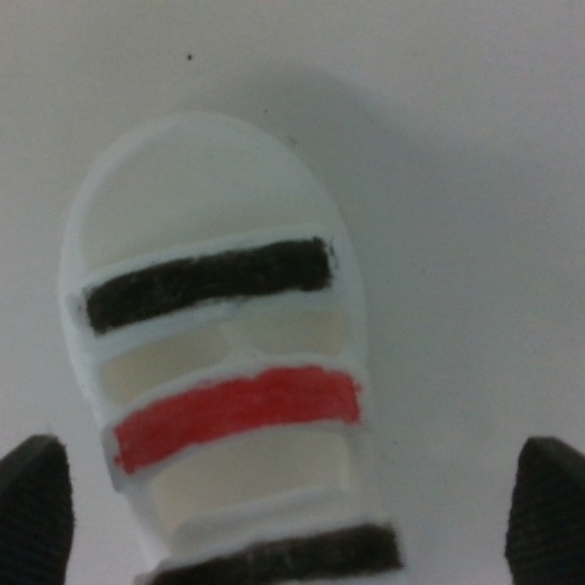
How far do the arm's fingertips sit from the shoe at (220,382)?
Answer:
2 centimetres
